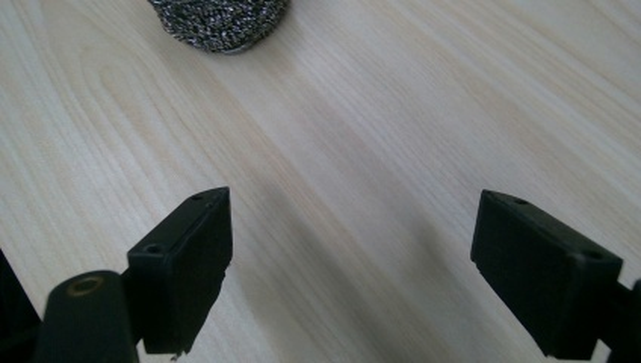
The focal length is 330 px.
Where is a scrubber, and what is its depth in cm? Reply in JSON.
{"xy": [219, 18], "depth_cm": 12.0}
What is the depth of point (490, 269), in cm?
8.6
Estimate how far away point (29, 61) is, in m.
0.145
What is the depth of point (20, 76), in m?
0.144
